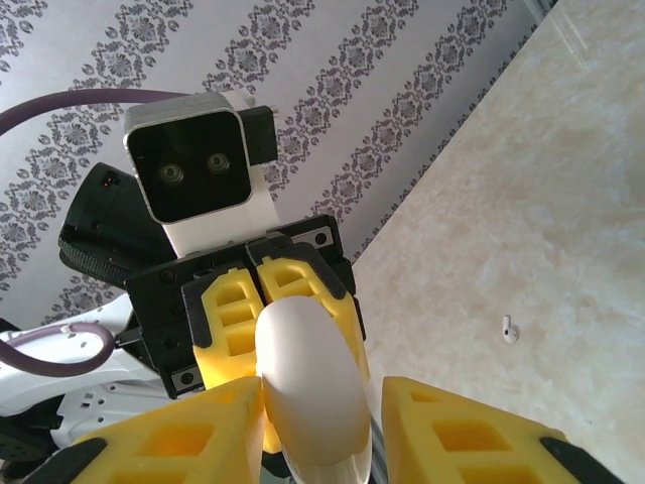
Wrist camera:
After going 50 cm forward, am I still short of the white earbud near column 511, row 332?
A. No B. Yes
A.

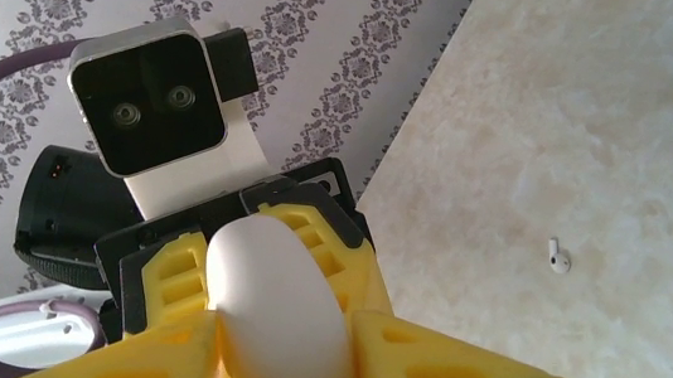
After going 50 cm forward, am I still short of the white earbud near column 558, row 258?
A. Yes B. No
B.

